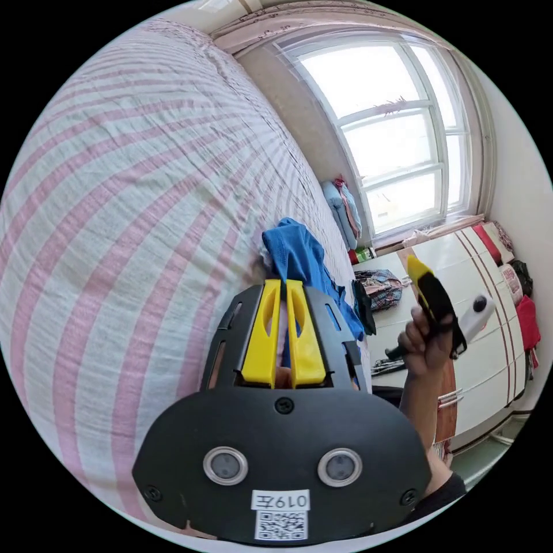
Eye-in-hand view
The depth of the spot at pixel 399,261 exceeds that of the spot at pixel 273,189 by 172.6cm.
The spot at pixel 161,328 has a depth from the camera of 9.4cm.
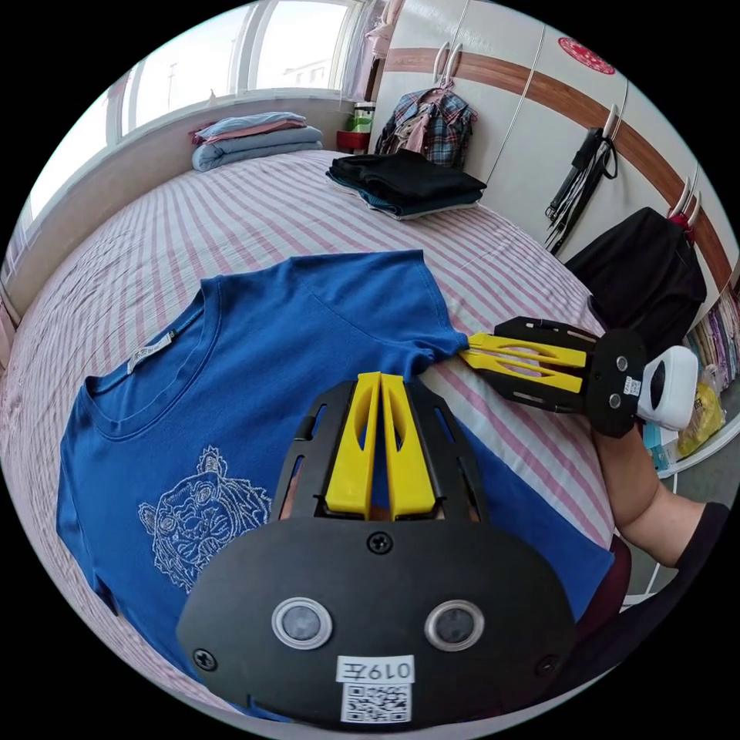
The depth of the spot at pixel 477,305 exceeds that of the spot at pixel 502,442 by 9.4cm.
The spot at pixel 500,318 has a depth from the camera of 31.2cm.
